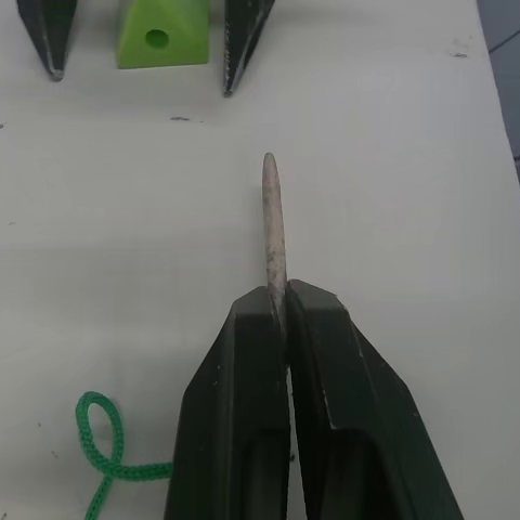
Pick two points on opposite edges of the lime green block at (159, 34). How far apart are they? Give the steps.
Actual span ≈ 2.8 cm
Opposite edges: (119, 34), (208, 34)
Span in pixels = 208 - 119 = 89 px
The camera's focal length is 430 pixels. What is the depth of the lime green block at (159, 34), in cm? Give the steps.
Depth = focal length * actual span / span in pixels = 430 * 2.8 / 89 = 13.5 cm
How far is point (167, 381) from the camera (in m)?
0.101
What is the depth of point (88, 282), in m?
0.111
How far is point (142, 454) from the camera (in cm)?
9.5
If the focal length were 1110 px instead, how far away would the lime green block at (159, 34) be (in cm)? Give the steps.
Depth = focal length * actual span / span in pixels = 1110 * 2.8 / 89 = 34.9 cm
